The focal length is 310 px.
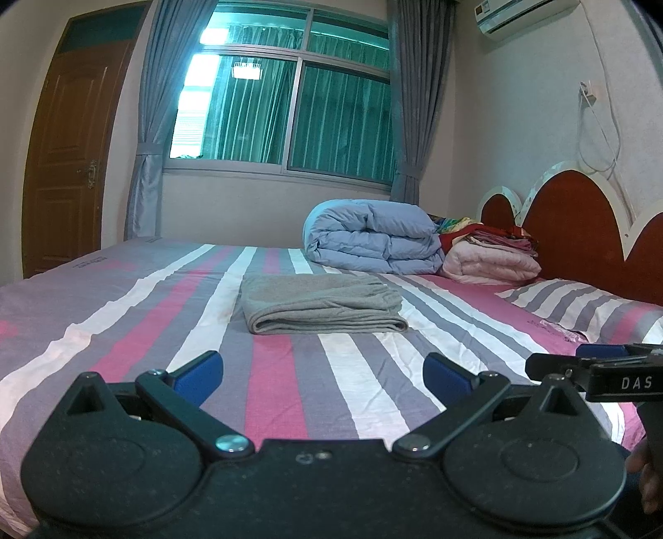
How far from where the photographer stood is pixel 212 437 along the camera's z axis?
6.0 cm

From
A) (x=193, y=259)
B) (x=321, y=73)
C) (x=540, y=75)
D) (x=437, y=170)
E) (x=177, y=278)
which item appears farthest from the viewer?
(x=437, y=170)

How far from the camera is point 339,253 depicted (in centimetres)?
108.5

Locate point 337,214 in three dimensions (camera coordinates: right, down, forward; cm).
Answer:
(4.1, -23.4, 108.2)

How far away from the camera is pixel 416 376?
0.379 m

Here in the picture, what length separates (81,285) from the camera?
0.520 meters

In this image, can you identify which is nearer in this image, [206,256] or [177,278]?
[177,278]

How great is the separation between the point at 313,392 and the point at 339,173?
1.785 metres

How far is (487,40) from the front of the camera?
142.5 centimetres

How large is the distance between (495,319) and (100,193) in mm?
2029

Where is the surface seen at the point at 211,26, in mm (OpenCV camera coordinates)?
(-777, -1720, 1458)

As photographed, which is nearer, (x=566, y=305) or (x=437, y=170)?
(x=566, y=305)

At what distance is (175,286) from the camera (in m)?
0.638

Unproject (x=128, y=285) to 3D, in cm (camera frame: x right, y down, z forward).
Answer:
(-43.8, 1.2, 58.5)

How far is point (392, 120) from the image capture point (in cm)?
185.5

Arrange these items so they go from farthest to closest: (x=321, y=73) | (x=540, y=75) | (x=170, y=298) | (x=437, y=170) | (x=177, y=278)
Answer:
(x=437, y=170) > (x=321, y=73) > (x=540, y=75) > (x=177, y=278) > (x=170, y=298)

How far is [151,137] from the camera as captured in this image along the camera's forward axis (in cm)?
138.6

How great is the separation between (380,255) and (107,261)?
3.031 ft

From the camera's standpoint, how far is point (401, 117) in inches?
69.97

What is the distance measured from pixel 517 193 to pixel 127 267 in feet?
5.878

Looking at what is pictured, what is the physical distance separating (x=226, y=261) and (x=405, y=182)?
136.7 centimetres

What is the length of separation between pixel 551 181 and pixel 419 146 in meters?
0.966
